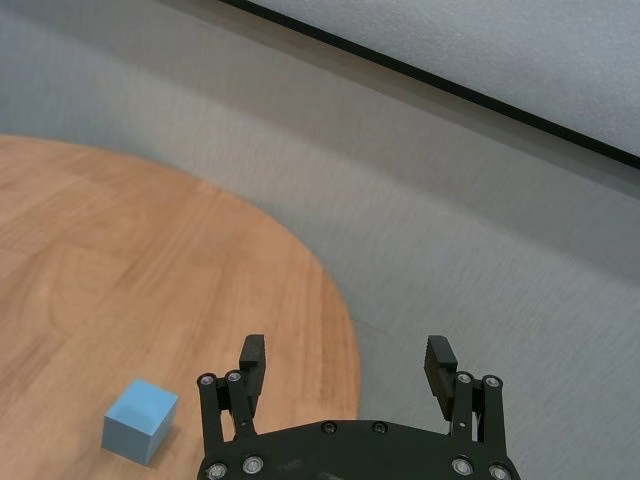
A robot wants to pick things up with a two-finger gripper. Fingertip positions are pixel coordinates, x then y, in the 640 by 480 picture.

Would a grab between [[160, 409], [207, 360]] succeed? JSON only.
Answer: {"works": false, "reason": "finger_hits_object"}

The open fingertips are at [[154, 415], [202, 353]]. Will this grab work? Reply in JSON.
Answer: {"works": false, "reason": "finger_hits_object"}

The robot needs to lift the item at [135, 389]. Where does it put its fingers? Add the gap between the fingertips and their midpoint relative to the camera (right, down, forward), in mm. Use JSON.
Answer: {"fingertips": [[101, 411], [179, 447]], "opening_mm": 53, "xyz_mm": [-112, 116, 243]}

